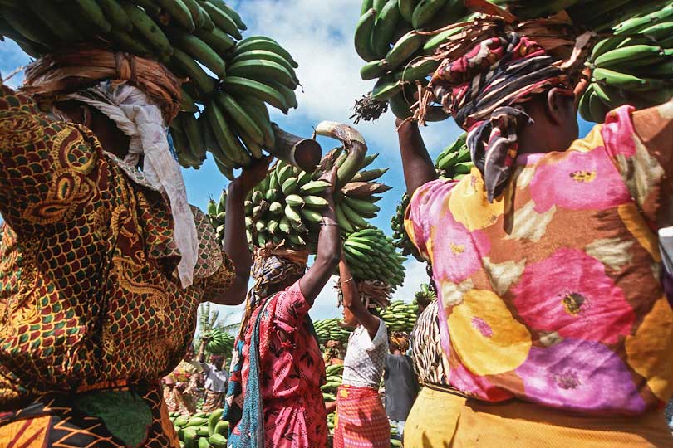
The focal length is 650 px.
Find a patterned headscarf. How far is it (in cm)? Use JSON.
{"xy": [495, 97], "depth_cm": 131.6}
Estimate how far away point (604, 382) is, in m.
1.118
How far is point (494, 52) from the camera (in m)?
1.327
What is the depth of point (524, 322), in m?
1.206
